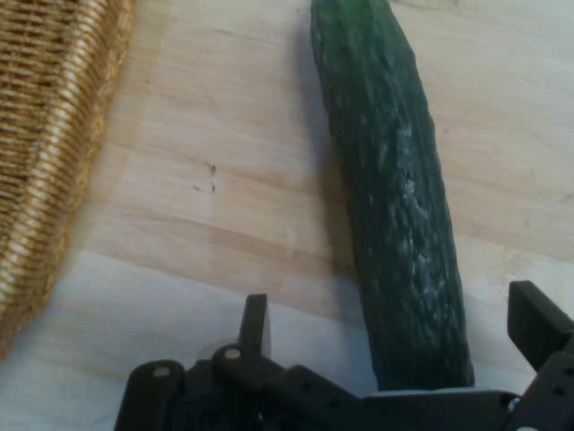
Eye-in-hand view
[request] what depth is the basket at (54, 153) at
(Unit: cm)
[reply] Approx. 17 cm
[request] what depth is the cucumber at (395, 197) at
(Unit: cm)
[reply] Approx. 18 cm
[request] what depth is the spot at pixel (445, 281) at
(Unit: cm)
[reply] Approx. 18 cm
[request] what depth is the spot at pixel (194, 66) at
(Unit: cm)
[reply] Approx. 24 cm
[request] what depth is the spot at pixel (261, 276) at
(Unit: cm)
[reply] Approx. 23 cm
